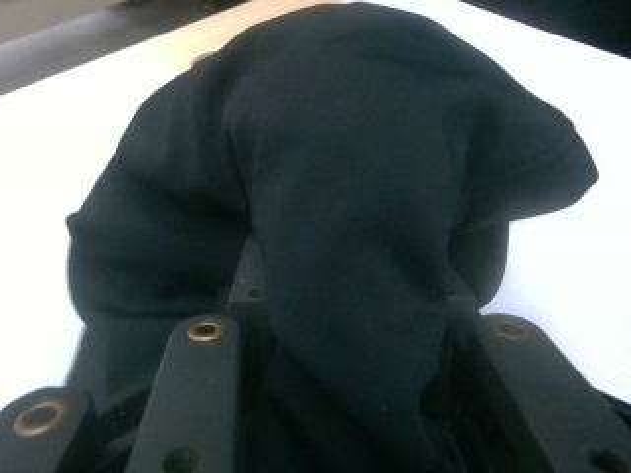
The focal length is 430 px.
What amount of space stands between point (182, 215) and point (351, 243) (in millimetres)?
57

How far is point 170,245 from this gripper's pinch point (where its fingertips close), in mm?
44

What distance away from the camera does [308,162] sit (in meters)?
0.085

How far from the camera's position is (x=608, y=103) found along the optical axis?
0.346 meters

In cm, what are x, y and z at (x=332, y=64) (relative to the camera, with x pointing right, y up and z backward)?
(0.4, 3.8, -9.4)

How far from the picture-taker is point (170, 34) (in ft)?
1.362

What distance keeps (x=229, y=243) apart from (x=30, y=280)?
0.498ft

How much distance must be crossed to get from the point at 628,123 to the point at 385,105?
332 mm

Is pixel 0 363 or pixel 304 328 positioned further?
pixel 0 363

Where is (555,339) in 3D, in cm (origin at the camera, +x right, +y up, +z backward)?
(11.4, -4.9, -20.9)

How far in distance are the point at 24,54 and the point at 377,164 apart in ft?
5.613

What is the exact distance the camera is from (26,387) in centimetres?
17.4

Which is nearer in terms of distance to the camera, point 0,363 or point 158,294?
point 158,294

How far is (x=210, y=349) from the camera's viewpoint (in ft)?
0.216

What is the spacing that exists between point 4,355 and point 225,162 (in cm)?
15.8

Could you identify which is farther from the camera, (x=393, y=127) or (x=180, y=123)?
(x=180, y=123)

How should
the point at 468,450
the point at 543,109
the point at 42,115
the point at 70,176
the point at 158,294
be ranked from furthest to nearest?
the point at 42,115
the point at 70,176
the point at 158,294
the point at 543,109
the point at 468,450

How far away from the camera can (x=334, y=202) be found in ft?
0.269

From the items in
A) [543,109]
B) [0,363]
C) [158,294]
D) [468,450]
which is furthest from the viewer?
[0,363]

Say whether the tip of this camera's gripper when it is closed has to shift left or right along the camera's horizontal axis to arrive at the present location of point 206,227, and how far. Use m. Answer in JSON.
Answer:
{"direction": "left", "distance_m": 0.033}

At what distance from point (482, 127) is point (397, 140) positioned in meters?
0.022

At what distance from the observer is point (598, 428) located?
0.176ft

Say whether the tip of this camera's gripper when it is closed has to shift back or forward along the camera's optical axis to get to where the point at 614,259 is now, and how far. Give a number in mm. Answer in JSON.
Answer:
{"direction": "forward", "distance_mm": 131}

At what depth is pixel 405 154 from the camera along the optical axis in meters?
0.084

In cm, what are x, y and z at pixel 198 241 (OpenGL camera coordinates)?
(-3.2, -0.1, -11.6)

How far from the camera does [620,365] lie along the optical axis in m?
0.204

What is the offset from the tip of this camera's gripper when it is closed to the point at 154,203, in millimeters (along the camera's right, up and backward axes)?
(-48, 17, -3)
